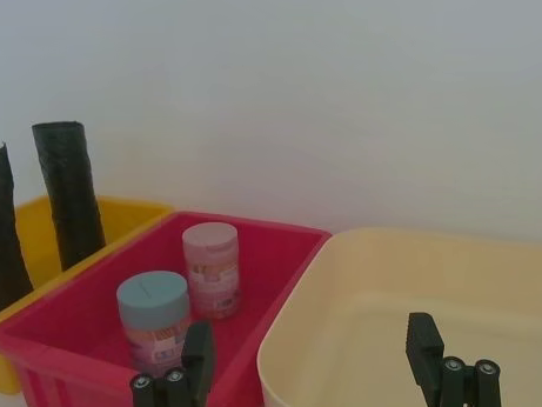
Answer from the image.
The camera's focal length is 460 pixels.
Q1. the depth at point column 15, row 126 in centimeters?
A1. 63

Q2. Estimate the distance from the camera to point column 459, row 257. Use centimeters.
A2. 41

Q3. distance from camera to point column 131, row 107 in centimeters?
A3. 55

Q4. Looking at this photo, what's the depth of point column 176, row 93 in centimeters?
A4. 52

Q5. I'd like the distance from the camera to point column 155, row 306. Use centimeters.
A5. 31

